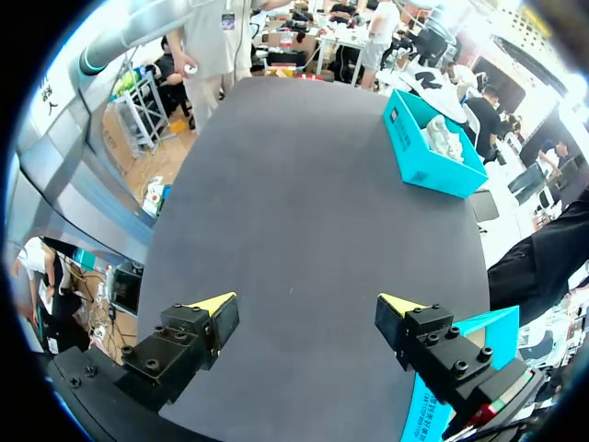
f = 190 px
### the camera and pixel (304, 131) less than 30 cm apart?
No

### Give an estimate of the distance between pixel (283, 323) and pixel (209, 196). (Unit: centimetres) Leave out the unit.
33.2

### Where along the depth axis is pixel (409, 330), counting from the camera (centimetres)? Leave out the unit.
6.6

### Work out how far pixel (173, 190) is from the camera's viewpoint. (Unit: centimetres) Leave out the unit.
41.7

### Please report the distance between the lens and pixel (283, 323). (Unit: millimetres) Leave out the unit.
331

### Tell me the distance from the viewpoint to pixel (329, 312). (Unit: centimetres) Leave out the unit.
34.9

